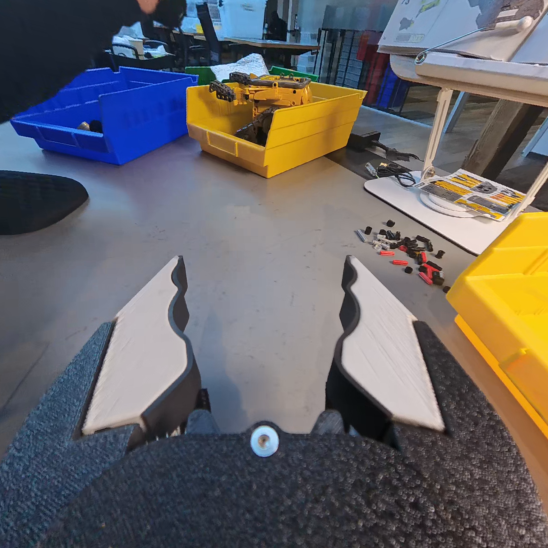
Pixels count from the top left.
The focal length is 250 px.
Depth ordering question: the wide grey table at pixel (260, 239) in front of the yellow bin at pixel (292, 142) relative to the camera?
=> Yes.
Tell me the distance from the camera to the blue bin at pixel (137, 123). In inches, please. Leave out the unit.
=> 17
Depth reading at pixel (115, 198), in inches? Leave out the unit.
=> 14
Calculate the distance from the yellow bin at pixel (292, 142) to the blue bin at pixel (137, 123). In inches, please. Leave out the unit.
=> 11
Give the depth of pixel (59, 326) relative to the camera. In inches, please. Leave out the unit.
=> 8
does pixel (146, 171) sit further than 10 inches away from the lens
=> Yes.
